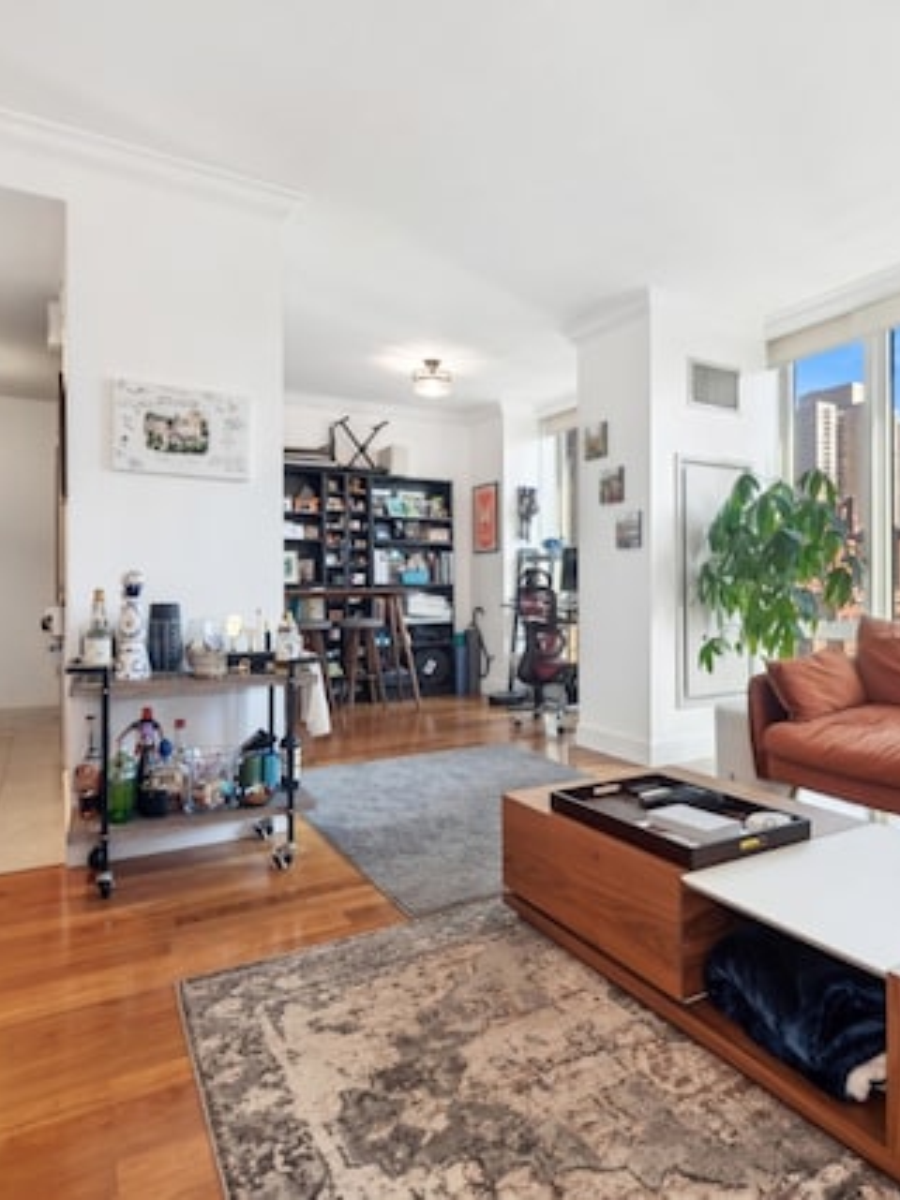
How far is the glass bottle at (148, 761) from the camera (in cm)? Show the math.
Endpoints: (151, 708), (154, 817)
Physical size ~ 39.9 cm
Size in the image = sqrt((154 - 151)**2 + (817 - 708)**2) = 109 px
Focal length ~ 770 px
Depth = focal length * physical size / size in the image = 770 * 39.9 / 109 = 281.9 cm
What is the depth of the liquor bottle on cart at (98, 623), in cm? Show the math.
Endpoints: (96, 588), (96, 667)
Physical size ~ 27.9 cm
Size in the image = 667 - 588 = 79 px
Depth = focal length * physical size / size in the image = 770 * 27.9 / 79 = 271.9 cm
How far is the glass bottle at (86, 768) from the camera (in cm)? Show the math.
Endpoints: (86, 717), (86, 819)
Physical size ~ 36.4 cm
Size in the image = 819 - 717 = 102 px
Depth = focal length * physical size / size in the image = 770 * 36.4 / 102 = 274.8 cm
